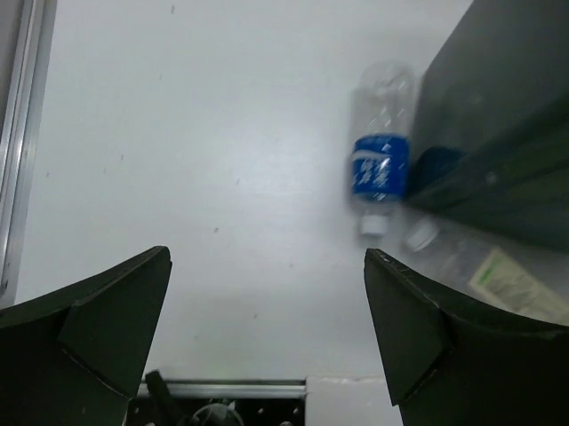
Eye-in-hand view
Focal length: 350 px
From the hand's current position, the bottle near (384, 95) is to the right.
